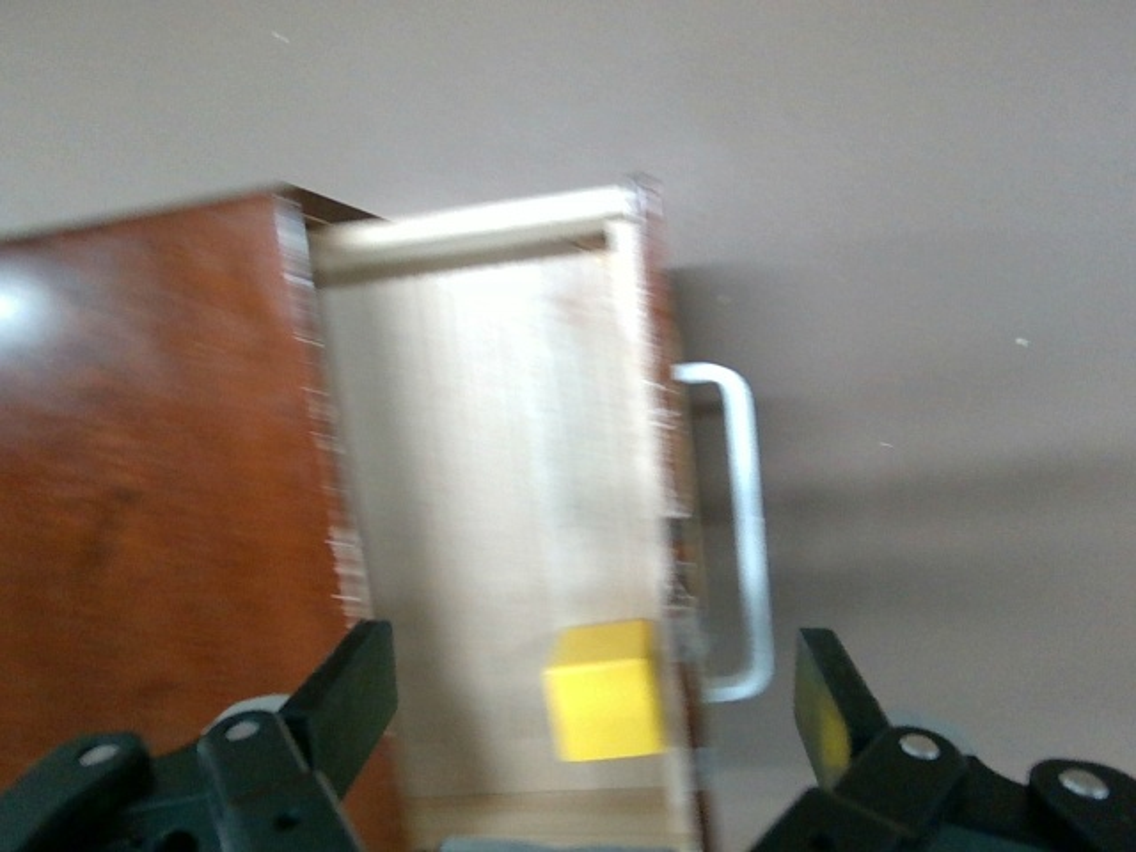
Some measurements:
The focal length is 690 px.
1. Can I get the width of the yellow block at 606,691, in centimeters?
To grasp the yellow block at 606,691, the gripper must open about 5.1 centimeters.
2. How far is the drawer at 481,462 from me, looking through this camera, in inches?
In this image, the depth of the drawer at 481,462 is roughly 13.5 inches.
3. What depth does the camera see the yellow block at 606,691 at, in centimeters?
In this image, the depth of the yellow block at 606,691 is roughly 30.1 centimeters.
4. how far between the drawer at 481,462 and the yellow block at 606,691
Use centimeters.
The distance of the drawer at 481,462 from the yellow block at 606,691 is about 12.2 centimeters.
